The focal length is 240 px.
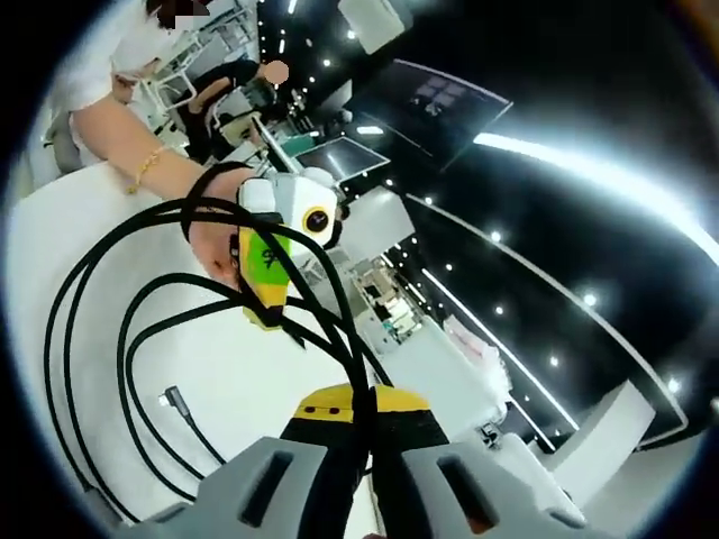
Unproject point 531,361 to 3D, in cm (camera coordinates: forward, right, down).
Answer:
(382.7, 326.9, 186.1)

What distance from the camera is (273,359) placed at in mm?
289

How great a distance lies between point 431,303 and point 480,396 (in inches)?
206.51

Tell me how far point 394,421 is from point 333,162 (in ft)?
2.615

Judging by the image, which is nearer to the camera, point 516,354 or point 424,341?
point 424,341

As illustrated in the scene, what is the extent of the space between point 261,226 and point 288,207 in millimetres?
104

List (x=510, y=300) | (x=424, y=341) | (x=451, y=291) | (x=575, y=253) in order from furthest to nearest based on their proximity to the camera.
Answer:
(x=451, y=291)
(x=510, y=300)
(x=575, y=253)
(x=424, y=341)

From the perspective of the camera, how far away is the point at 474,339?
70.8 centimetres

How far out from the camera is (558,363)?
3.033 metres

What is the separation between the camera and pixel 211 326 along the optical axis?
210 millimetres

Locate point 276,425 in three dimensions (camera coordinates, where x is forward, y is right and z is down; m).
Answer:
(0.197, -0.101, 0.163)

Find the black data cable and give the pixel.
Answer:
[121,326]

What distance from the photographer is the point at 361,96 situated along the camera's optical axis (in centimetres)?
82.7

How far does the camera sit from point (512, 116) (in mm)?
1656

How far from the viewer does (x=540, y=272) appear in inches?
97.37

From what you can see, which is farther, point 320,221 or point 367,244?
point 367,244

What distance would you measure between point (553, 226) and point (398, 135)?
2.509 m

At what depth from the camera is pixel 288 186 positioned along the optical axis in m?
0.188
